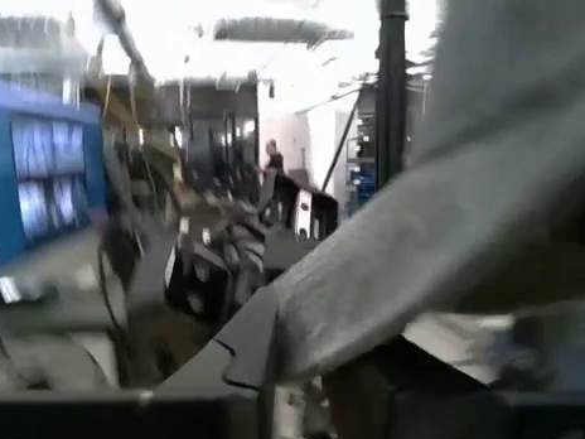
Are the gripper fingertips closer than 13 centimeters to the hat at (506, 178)?
Answer:
yes
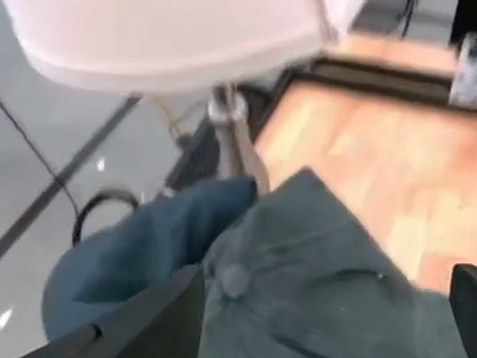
Are the gripper fingertips closer than 6 centimeters to the hat at (309, 321)?
Answer:
no
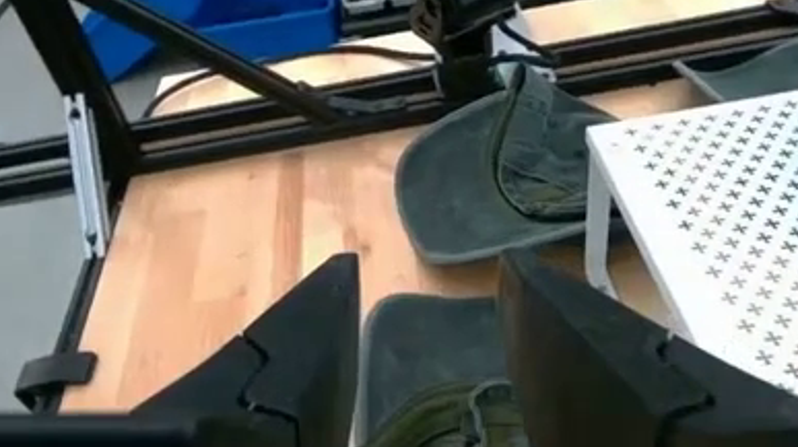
Are the gripper fingertips closer than 70 centimeters to the green hat at (434, 386)?
Answer:
yes
